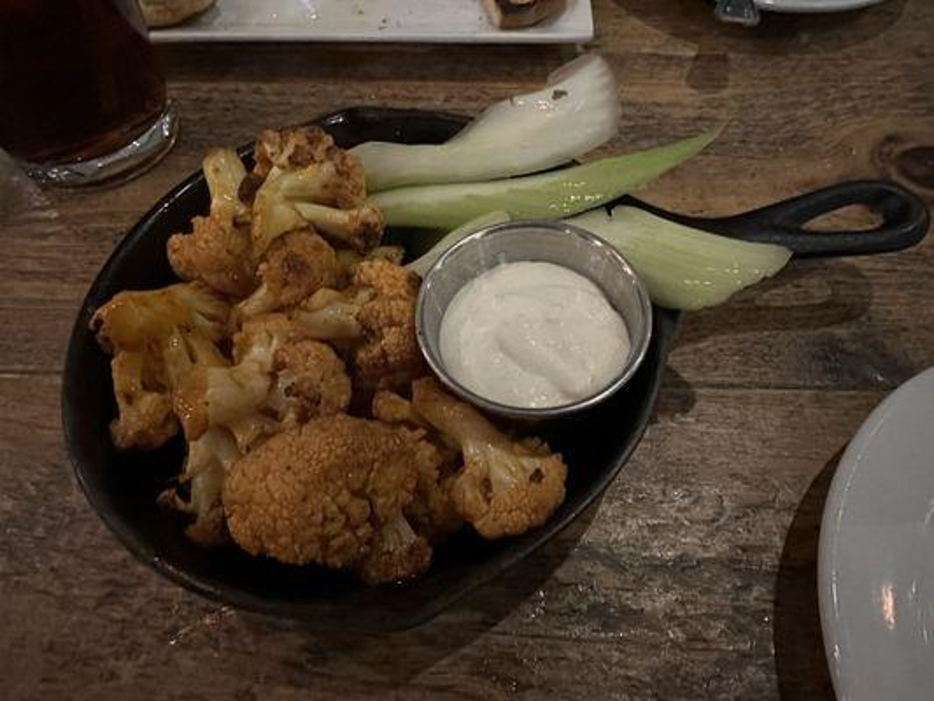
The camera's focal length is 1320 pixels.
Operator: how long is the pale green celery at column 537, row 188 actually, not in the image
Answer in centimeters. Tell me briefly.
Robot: 11.4 cm.
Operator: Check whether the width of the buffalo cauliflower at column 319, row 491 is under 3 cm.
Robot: No.
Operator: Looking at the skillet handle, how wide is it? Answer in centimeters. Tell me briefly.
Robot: Maybe 2.3 cm.
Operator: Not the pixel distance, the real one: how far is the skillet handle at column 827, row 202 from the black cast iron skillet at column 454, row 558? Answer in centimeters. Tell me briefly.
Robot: 17.2 cm or so.
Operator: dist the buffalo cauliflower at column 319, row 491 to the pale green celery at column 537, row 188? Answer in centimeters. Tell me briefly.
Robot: Estimated: 13.9 cm.
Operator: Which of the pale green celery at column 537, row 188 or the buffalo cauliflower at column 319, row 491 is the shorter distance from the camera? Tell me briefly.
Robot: The buffalo cauliflower, by the look of it.
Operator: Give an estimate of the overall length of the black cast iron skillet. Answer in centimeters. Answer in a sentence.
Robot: It comes to about 26.1 cm.
